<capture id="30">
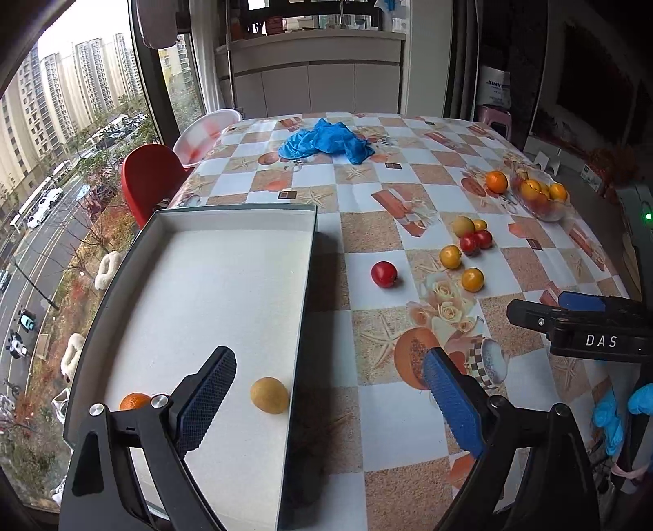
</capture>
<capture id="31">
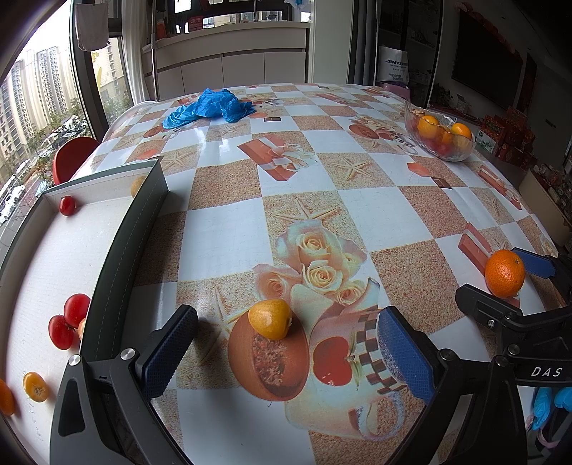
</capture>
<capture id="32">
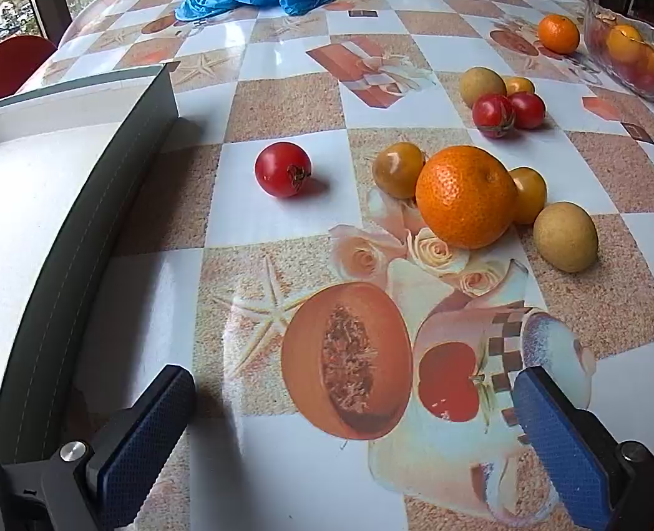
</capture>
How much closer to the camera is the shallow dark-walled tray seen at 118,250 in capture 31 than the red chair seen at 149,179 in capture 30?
59.4cm
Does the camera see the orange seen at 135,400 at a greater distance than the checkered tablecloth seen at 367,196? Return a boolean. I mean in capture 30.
False
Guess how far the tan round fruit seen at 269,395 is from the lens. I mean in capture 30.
14.9cm
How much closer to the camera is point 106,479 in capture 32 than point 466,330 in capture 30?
13.6cm
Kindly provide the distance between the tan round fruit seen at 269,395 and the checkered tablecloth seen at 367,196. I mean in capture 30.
26.3cm
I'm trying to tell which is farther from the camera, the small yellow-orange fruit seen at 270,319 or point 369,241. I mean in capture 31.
Point 369,241
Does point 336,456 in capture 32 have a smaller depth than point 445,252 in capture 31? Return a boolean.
True
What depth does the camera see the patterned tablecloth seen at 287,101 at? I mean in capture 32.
20.4cm
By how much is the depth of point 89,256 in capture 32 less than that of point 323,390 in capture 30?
4.7cm
